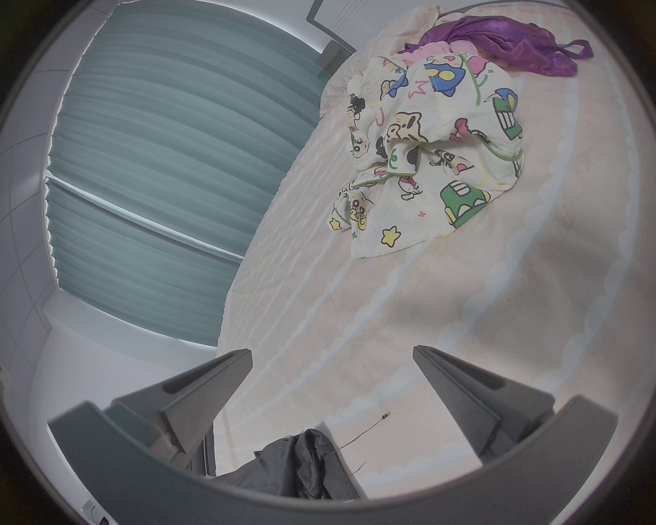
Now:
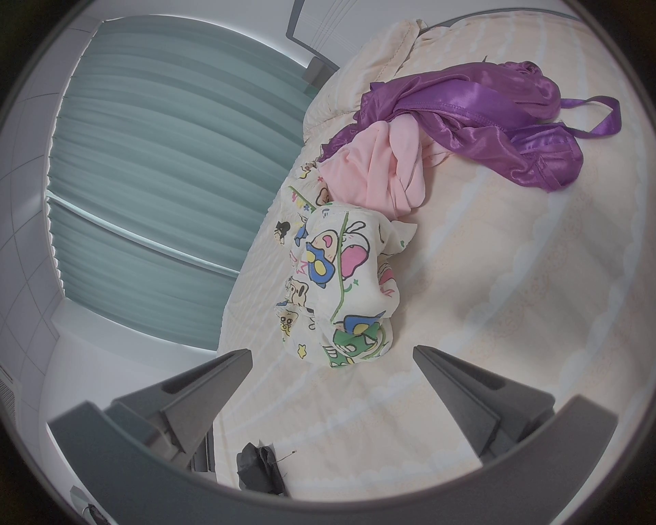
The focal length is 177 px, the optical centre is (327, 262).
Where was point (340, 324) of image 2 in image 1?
[493, 97]
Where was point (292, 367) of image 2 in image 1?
[364, 281]
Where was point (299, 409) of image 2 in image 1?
[393, 332]
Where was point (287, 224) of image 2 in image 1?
[362, 101]
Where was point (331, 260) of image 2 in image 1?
[459, 67]
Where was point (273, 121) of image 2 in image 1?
[286, 101]
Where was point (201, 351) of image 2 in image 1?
[200, 346]
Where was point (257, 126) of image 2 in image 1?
[270, 105]
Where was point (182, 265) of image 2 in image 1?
[183, 249]
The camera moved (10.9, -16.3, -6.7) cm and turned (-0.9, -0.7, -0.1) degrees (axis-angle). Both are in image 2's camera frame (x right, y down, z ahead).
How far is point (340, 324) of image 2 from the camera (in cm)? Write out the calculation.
Match in image 1: (493, 97)
Lens distortion: too large to triangulate
Depth by eye ≈ 12.7 cm
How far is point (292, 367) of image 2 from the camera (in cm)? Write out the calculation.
Match in image 1: (364, 281)
Lens distortion: too large to triangulate
Depth by eye ≈ 27.9 cm
